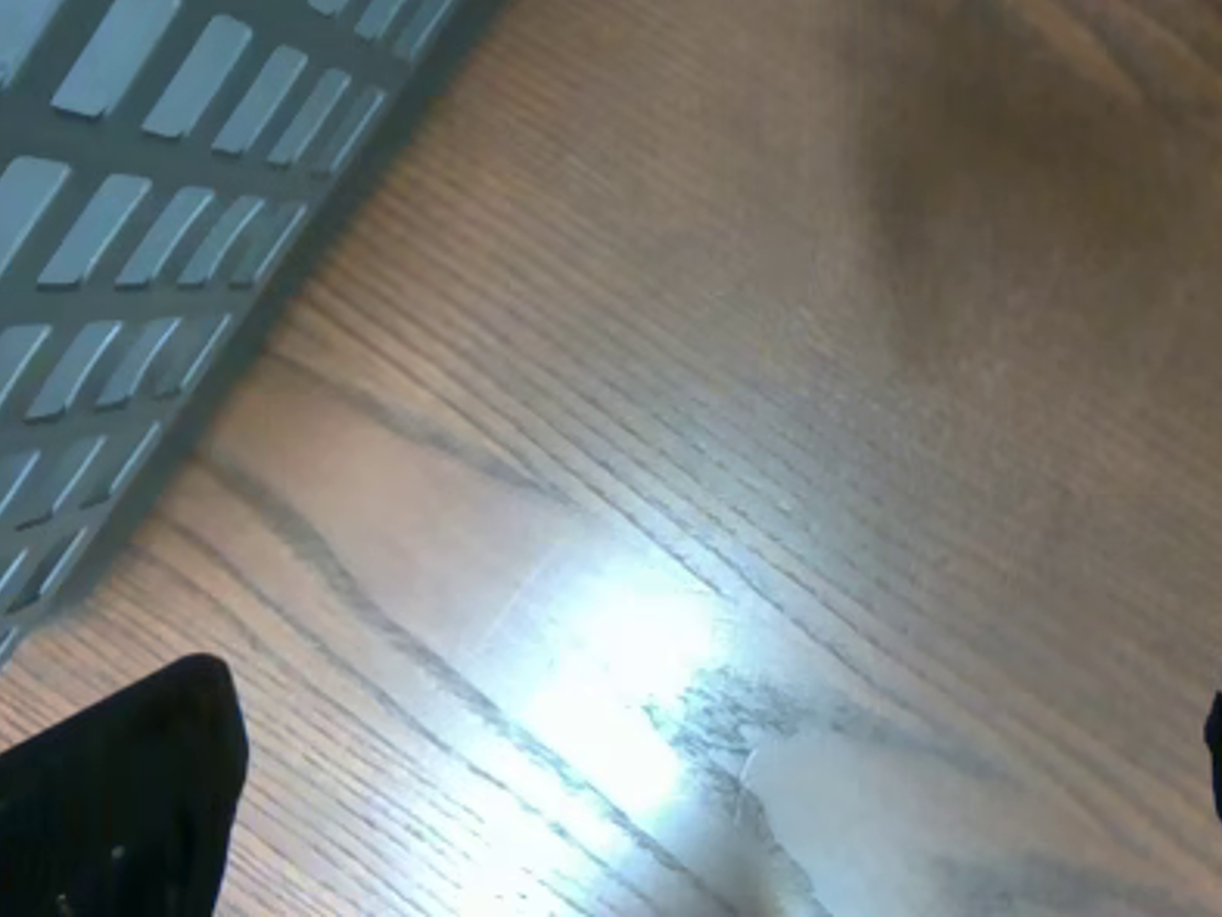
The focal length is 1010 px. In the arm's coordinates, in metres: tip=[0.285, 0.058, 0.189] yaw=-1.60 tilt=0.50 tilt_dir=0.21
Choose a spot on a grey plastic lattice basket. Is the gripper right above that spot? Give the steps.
Grey plastic lattice basket: pixel (97, 13)
Going straight down, the gripper lands at: (800, 497)
Offset right in the image: about -0.108 m
Offset up in the image: about 0.090 m
Image right, in the arm's axes = (cos(yaw), sin(yaw)) = (cos(-1.60), sin(-1.60)) = (-0.029, -1.000)
Image up, in the arm's axes = (-sin(yaw), cos(yaw)) = (1.000, -0.029)
Move = offset right * image right + offset up * image up = -0.108 * (-0.029, -1.000) + 0.090 * (1.000, -0.029) = (0.093, 0.105) m
Goal = tip + move = (0.285, 0.058) + (0.093, 0.105) = (0.378, 0.163) m
Distance to move = sqrt(0.093^2 + 0.105^2) = 0.140 m
Lined up (within 0.02 m)? 0.140 >= 0.02, so no
